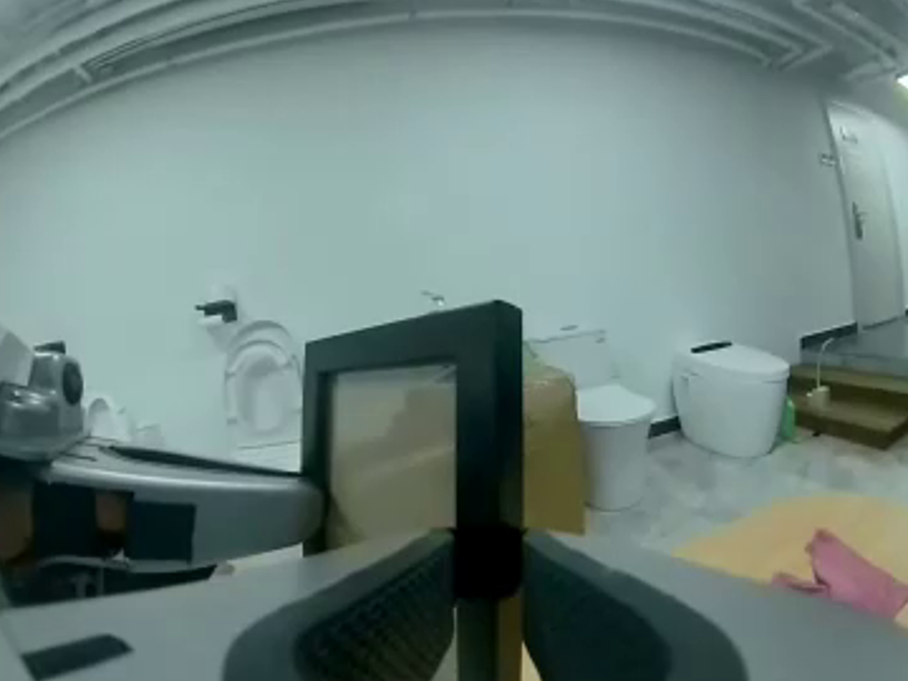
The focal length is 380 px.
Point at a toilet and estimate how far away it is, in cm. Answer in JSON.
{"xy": [616, 417], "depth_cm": 130.8}
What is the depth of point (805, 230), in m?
2.150
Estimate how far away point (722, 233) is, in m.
1.979
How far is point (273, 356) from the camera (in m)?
1.406
